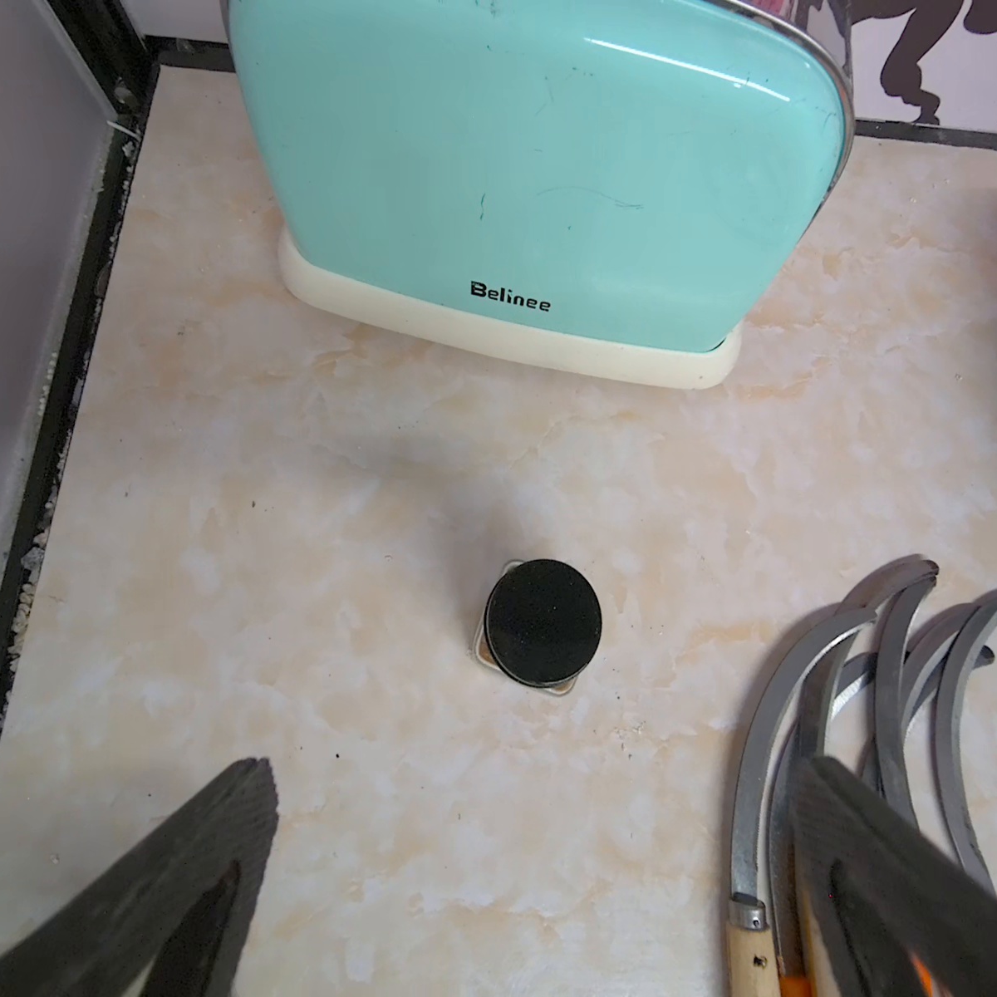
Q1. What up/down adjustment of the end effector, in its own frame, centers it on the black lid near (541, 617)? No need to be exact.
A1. Down 4 cm

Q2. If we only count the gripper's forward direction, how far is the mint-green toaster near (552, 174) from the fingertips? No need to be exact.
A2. 18 cm

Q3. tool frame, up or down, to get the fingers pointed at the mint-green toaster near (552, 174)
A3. Up

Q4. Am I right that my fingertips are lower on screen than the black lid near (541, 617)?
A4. Yes

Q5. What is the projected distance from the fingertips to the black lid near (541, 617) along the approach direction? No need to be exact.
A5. 9 cm

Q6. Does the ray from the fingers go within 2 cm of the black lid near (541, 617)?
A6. No

